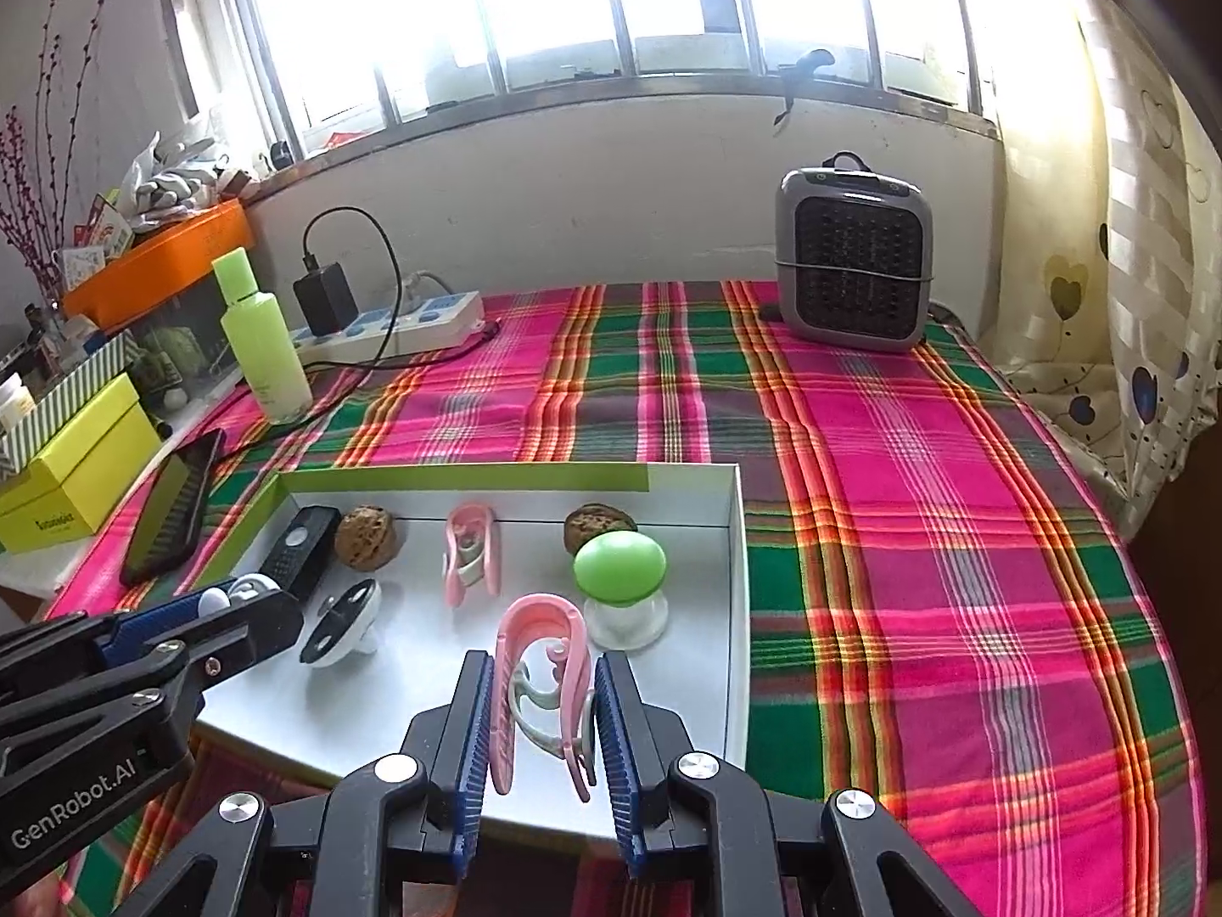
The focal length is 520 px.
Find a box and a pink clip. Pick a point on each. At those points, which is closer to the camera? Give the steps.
Box: pixel (319, 723), depth ≈ 18.9 cm
Pink clip: pixel (469, 528), depth ≈ 22.9 cm
Comparison: 18.9 < 22.9
Closer to the camera: box
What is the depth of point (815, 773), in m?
0.139
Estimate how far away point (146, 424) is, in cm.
43.2
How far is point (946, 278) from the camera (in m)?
0.420
